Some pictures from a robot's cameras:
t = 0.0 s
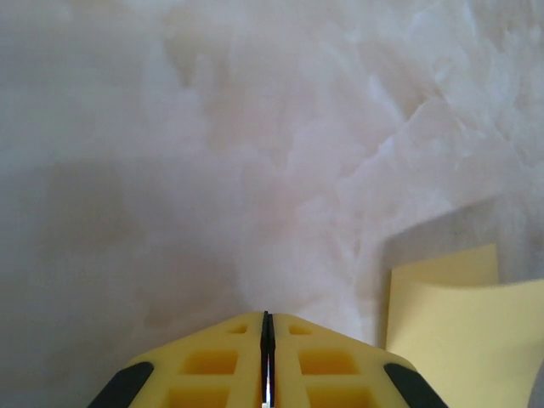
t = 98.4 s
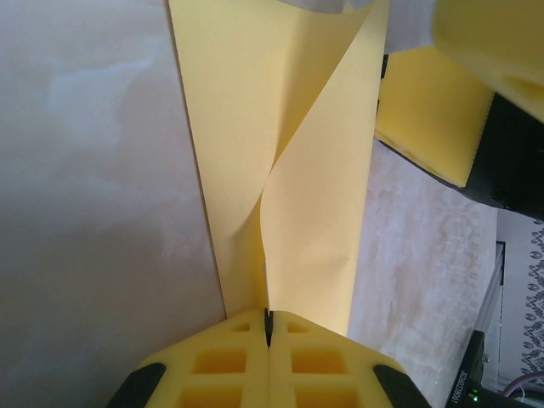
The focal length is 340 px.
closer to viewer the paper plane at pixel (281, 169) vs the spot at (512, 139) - The paper plane at pixel (281, 169)
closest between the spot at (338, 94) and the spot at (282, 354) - The spot at (282, 354)
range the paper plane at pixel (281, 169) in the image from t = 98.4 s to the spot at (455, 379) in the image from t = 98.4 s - 35.7 centimeters
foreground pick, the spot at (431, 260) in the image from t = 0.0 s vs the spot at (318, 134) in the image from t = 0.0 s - The spot at (318, 134) in the image from t = 0.0 s
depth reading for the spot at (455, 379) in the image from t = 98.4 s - 33.7 centimeters
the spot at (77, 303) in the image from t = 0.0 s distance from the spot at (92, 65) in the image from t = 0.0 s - 5.7 centimeters
